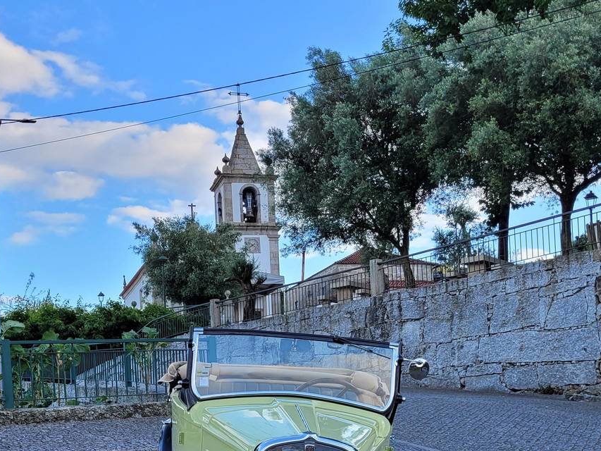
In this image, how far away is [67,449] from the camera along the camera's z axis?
8.66m

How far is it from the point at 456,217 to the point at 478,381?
917cm

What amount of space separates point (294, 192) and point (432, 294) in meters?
9.19

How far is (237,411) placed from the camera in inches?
162

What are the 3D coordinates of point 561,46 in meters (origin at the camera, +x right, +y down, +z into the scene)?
(6.37, -4.35, 17.55)

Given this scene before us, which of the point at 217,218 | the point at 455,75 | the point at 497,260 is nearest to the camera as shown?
the point at 497,260

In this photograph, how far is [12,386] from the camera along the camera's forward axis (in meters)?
11.0

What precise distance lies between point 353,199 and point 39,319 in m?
14.2

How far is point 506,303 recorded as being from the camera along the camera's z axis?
14834mm

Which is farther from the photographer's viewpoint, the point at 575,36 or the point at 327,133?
the point at 327,133

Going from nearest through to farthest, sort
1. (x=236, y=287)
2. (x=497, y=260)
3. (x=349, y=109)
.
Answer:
1. (x=497, y=260)
2. (x=349, y=109)
3. (x=236, y=287)

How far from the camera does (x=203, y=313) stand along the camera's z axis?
2652 cm

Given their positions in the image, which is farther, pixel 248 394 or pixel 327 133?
pixel 327 133

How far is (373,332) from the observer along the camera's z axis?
18300 mm

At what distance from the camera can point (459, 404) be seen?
1223 cm

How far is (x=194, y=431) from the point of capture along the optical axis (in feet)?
13.9

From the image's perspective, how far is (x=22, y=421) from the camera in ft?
35.2

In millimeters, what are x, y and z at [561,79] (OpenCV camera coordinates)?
(6378, -3551, 17582)

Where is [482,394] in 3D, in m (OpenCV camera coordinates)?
(3.65, 3.39, 14.38)

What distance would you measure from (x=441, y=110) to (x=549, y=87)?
300cm

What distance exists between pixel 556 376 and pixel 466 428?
15.8 ft

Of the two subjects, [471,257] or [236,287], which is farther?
[236,287]

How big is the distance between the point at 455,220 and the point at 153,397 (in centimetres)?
1396
